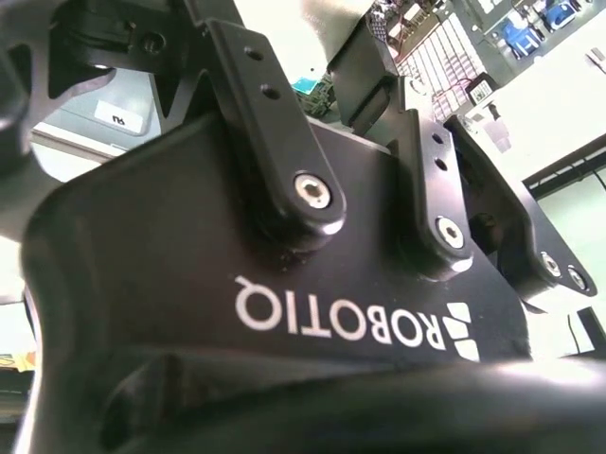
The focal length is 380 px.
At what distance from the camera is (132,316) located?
5.7 centimetres

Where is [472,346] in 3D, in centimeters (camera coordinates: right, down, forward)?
(3.9, 2.7, 8.4)

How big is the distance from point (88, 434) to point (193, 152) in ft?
0.17

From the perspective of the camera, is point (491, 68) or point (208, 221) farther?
point (491, 68)

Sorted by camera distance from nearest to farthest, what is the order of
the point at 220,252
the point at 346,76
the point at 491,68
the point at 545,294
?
the point at 220,252 → the point at 545,294 → the point at 346,76 → the point at 491,68

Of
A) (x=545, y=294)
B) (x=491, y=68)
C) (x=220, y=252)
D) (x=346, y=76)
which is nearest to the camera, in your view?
(x=220, y=252)

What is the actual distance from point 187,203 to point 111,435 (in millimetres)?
39

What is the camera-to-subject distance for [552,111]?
36.1 cm

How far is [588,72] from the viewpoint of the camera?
1.070ft

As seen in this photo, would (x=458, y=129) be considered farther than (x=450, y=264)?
Yes

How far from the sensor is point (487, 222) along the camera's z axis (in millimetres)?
129

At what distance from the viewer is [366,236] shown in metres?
0.09

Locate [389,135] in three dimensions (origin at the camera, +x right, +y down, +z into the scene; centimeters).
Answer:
(3.0, -3.0, 12.5)

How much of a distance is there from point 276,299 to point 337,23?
0.421 ft

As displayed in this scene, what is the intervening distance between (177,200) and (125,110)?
0.24 meters

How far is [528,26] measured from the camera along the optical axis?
0.23m

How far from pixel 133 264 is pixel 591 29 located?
0.844 feet

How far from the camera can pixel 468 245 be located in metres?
0.09

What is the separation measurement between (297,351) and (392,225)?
0.139ft

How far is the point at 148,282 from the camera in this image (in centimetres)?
6.1

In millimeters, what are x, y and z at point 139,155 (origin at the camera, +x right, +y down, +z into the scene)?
(-32, -14, 73)

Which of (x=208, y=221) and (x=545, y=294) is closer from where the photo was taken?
(x=208, y=221)

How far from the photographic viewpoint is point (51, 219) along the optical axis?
0.06 meters
